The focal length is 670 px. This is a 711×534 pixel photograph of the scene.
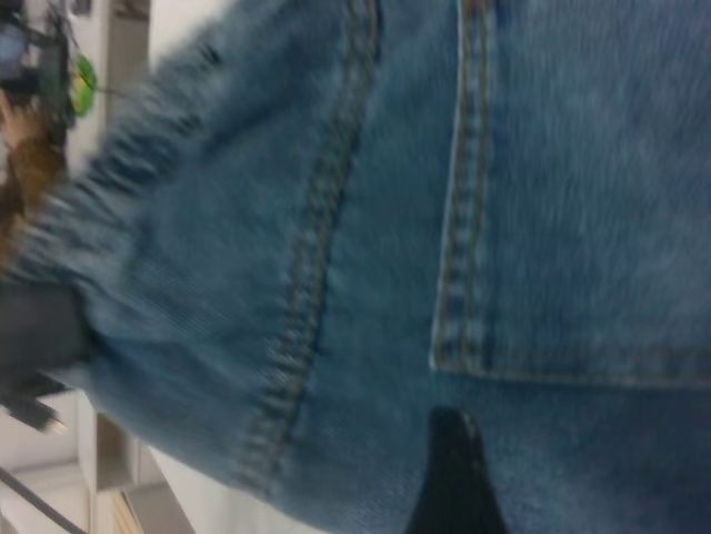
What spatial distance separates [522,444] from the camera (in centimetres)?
18.7

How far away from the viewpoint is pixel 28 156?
1.432 meters

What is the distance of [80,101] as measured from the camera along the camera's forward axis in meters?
1.308

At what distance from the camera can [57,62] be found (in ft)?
4.742

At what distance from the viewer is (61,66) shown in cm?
142.2

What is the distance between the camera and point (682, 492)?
0.164 meters

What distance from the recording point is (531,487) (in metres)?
0.182

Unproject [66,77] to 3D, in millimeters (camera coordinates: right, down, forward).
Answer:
(-578, -399, 1391)

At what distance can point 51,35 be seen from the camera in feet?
4.864

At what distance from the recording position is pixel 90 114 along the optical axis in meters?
1.256
